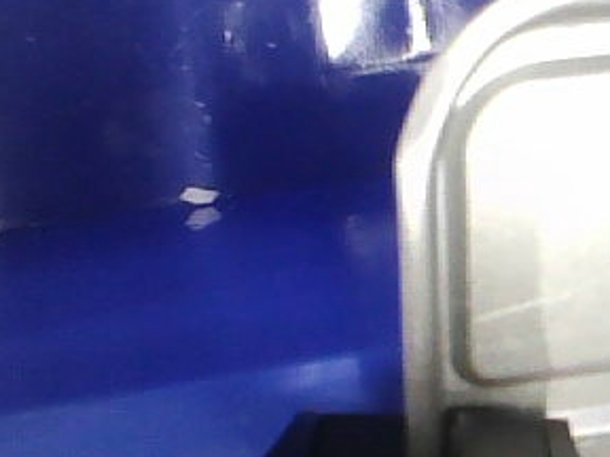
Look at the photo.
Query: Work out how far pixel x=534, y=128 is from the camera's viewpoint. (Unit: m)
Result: 0.117 meters
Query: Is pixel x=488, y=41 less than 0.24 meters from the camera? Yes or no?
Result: yes
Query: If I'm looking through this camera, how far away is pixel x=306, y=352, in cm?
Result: 12.7 centimeters
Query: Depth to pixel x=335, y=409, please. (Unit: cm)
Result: 12.5 centimeters
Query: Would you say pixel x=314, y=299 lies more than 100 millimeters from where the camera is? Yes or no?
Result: yes
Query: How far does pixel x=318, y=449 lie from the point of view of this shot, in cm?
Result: 10.6 centimeters
